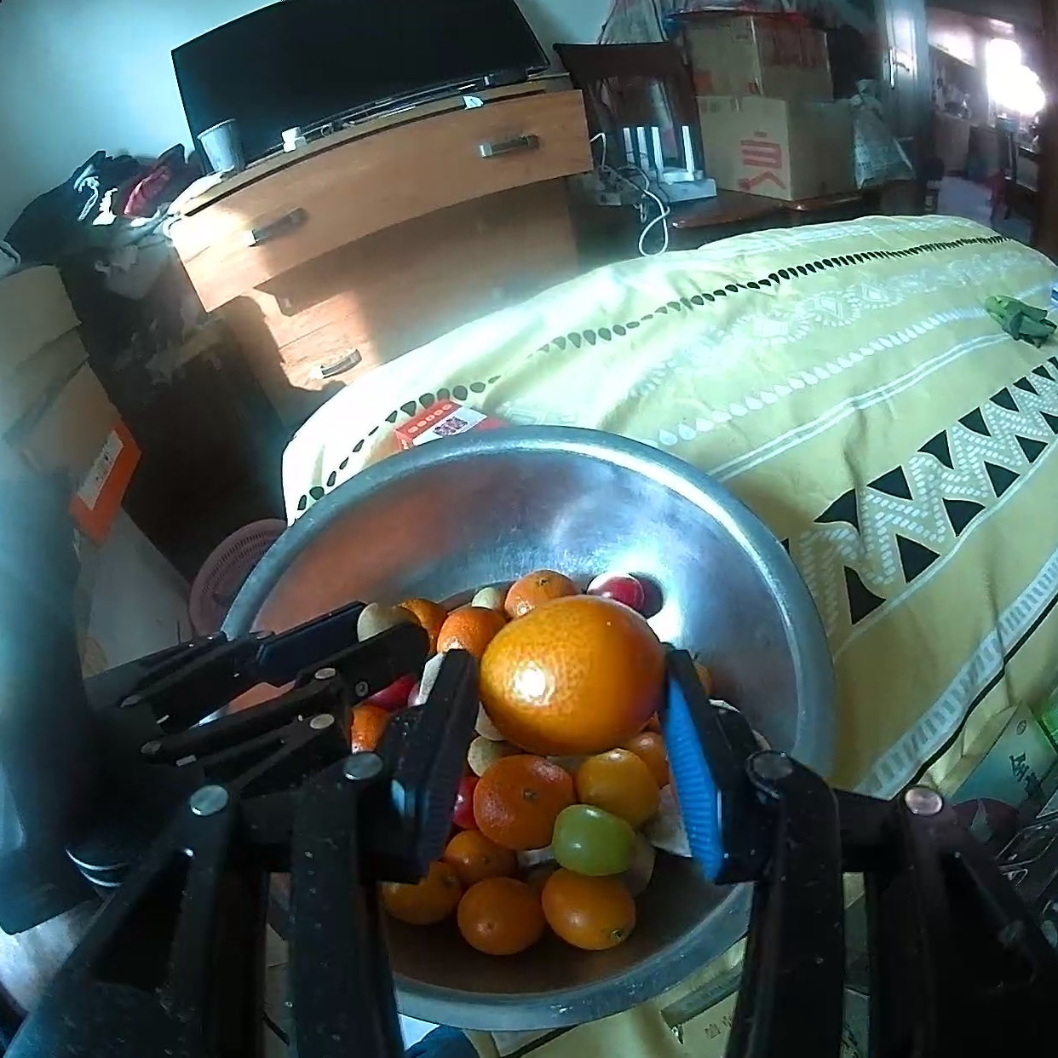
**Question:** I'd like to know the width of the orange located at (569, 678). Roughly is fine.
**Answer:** 4 centimeters.

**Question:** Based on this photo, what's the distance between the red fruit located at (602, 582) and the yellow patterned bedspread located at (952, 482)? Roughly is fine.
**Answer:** 30 centimeters.

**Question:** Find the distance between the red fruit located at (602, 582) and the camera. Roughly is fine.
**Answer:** 29 centimeters.

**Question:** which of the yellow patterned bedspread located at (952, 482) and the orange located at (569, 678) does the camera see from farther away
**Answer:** The yellow patterned bedspread.

